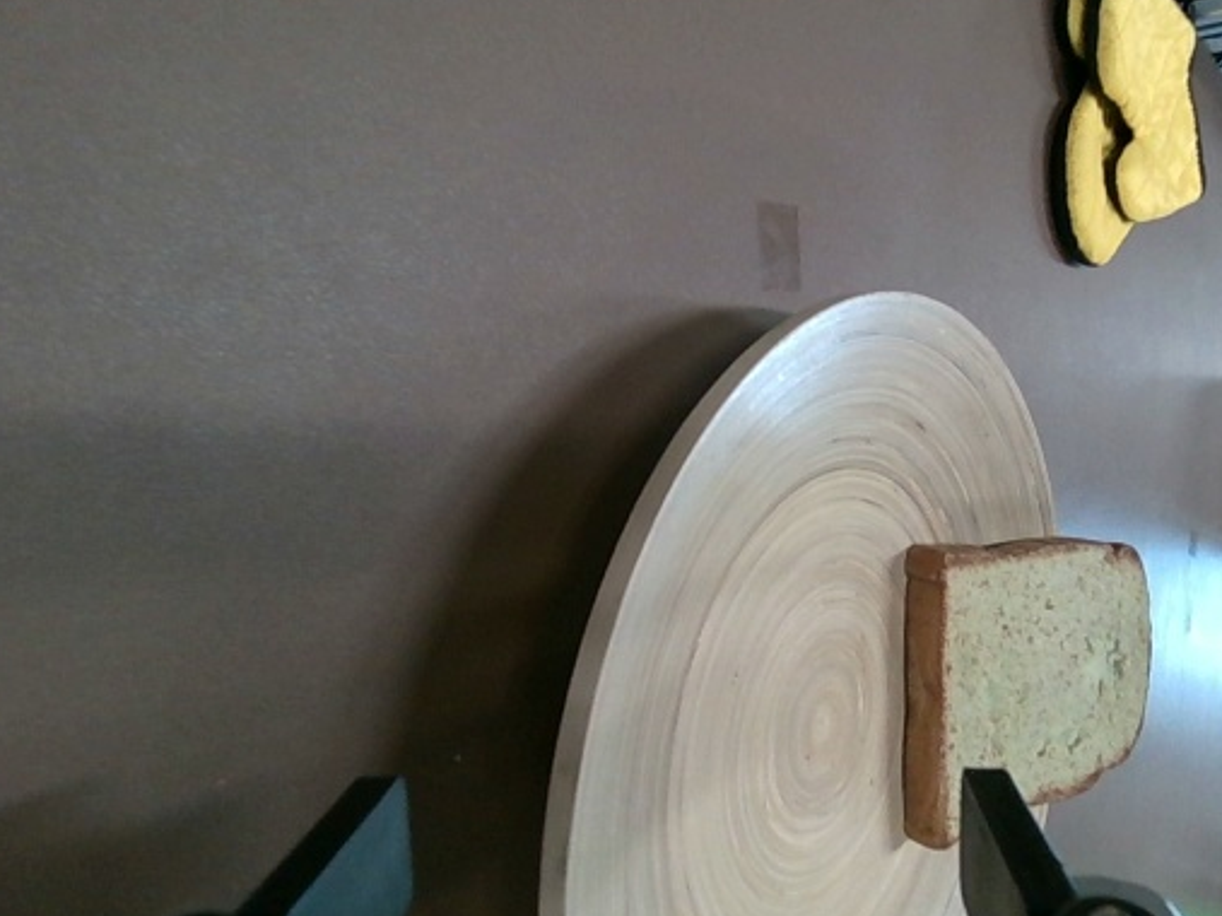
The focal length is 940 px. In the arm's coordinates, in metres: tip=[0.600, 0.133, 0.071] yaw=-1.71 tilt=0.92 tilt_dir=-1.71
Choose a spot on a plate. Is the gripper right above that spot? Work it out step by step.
Plate: pixel (765, 644)
Going straight down, the gripper lands at: (427, 697)
Gap right in the image ≈ 0.113 m
Gap up in the image ≈ -0.015 m (measured parallel to the ground, though from here the point appears above the landing spot)
Image right, in the arm's axes = (cos(yaw), sin(yaw)) = (cos(-1.71), sin(-1.71)) = (-0.139, -0.990)
Image up, in the arm's axes = (-sin(yaw), cos(yaw)) = (0.990, -0.139)
Move = gap right * image right + gap up * image up = 0.113 * (-0.139, -0.990) + (-0.015) * (0.990, -0.139) = (-0.031, -0.110) m
Goal = tip + move = (0.600, 0.133) + (-0.031, -0.110) = (0.569, 0.023) m
Length of the move = sqrt((-0.031)^2 + (-0.110)^2) = 0.114 m
Lined up (within 0.02 m)? 0.114 >= 0.02, so no
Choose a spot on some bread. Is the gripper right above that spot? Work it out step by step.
Bread: pixel (1042, 656)
Going straight down, the gripper lands at: (427, 697)
Gap right in the image ≈ 0.256 m
Gap up in the image ≈ -0.052 m (measured parallel to the ground, though from here the point appears above the landing spot)
Image right, in the arm's axes = (cos(yaw), sin(yaw)) = (cos(-1.71), sin(-1.71)) = (-0.139, -0.990)
Image up, in the arm's axes = (-sin(yaw), cos(yaw)) = (0.990, -0.139)
Move = gap right * image right + gap up * image up = 0.256 * (-0.139, -0.990) + (-0.052) * (0.990, -0.139) = (-0.087, -0.246) m
Goal = tip + move = (0.600, 0.133) + (-0.087, -0.246) = (0.513, -0.113) m
Length of the move = sqrt((-0.087)^2 + (-0.246)^2) = 0.261 m
Lined up (within 0.02 m)? 0.261 >= 0.02, so no
